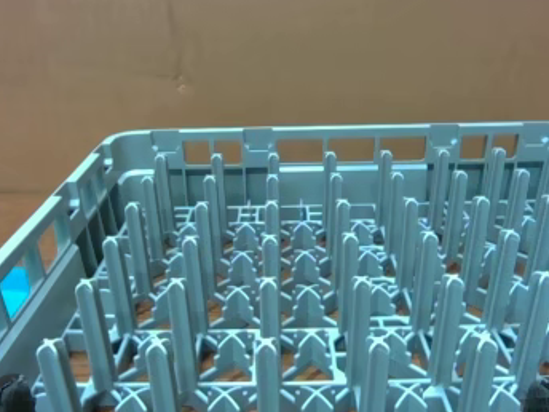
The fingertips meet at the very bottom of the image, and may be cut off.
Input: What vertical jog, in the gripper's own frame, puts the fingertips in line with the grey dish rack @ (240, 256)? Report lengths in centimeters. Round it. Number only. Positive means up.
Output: -14
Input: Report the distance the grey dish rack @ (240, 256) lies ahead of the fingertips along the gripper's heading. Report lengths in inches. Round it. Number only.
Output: 12
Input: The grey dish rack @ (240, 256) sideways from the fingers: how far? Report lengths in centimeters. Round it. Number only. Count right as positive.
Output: -4
